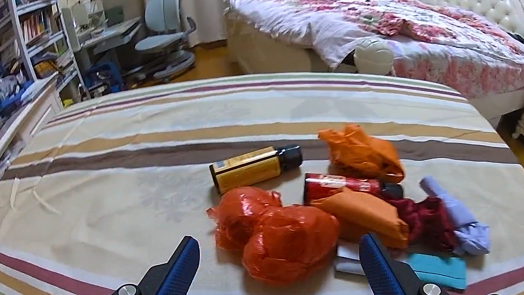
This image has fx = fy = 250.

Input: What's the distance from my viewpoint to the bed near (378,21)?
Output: 22.7 inches.
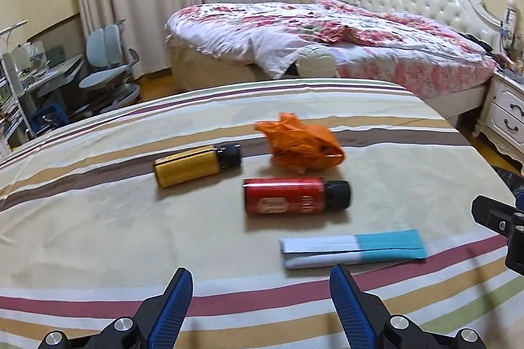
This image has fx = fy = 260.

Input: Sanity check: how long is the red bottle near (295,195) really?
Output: 2.8 inches.
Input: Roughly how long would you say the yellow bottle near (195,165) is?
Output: 2.8 inches.
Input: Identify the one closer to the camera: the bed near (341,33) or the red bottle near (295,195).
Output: The red bottle.
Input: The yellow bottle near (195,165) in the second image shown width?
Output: 0.9 inches.
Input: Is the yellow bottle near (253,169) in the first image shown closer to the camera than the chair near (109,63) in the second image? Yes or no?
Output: Yes.
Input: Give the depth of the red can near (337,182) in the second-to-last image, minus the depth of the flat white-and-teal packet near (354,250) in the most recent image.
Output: 0.9 inches.
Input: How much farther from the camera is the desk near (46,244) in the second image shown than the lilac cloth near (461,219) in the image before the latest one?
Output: 1.1 inches.
